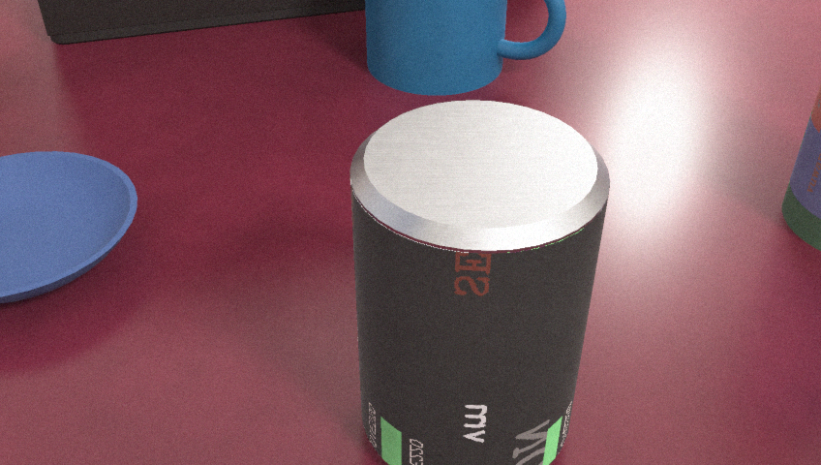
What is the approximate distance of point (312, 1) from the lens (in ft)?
1.898

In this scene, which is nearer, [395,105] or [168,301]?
[168,301]

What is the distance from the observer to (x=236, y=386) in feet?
1.075

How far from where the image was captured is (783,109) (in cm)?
49.1

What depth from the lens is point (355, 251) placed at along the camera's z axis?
10.17 inches

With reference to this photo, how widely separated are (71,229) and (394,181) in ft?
0.710

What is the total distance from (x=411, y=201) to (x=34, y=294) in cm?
18.8

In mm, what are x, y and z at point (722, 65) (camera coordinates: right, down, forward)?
(189, -101, 533)

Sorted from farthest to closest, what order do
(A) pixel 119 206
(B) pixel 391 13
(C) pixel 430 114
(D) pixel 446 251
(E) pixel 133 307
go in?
1. (B) pixel 391 13
2. (A) pixel 119 206
3. (E) pixel 133 307
4. (C) pixel 430 114
5. (D) pixel 446 251

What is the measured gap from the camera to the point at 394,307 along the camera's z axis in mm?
247

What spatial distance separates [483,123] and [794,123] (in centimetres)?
28.6

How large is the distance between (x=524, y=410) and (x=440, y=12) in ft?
0.885

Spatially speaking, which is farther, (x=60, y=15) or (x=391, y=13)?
(x=60, y=15)

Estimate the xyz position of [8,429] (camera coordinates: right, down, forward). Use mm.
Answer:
(-142, 70, 311)

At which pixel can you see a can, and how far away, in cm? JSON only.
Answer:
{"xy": [473, 281], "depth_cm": 22.9}

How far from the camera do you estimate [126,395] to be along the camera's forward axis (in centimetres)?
32.4

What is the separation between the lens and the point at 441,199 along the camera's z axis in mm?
234

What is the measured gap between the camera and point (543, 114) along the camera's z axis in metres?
0.269
